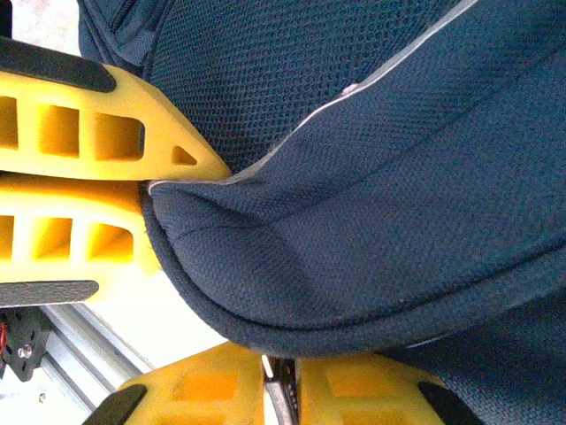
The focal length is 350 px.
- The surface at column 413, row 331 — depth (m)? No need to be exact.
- About 0.06m.
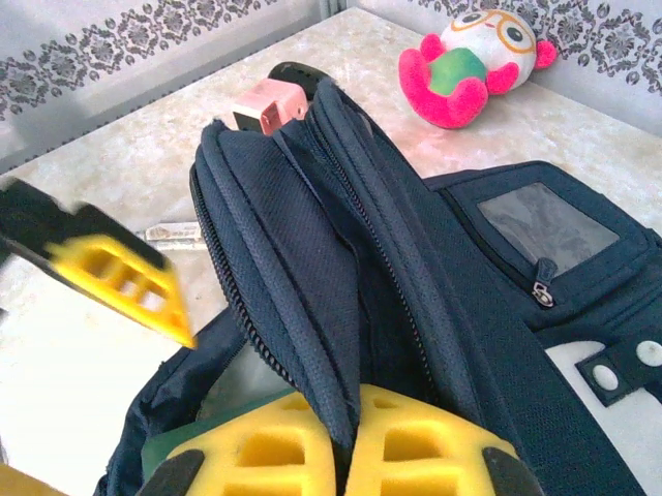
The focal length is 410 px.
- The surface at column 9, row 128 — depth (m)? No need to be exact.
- About 0.60m.
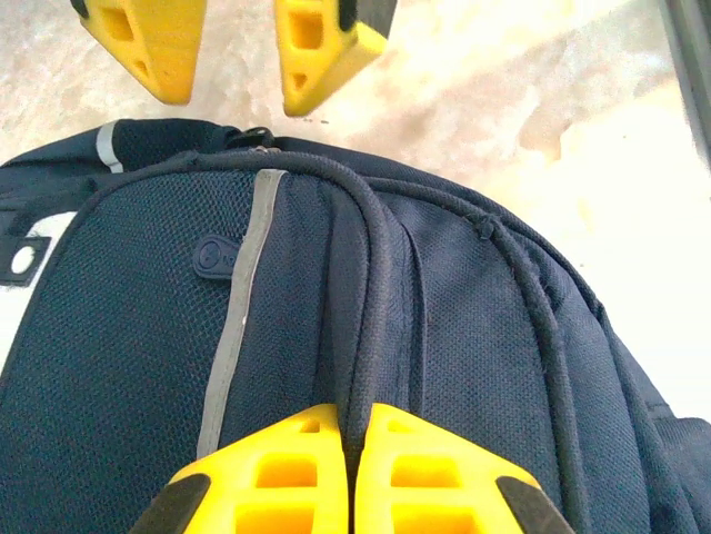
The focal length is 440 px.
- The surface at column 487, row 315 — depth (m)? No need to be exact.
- About 0.11m.
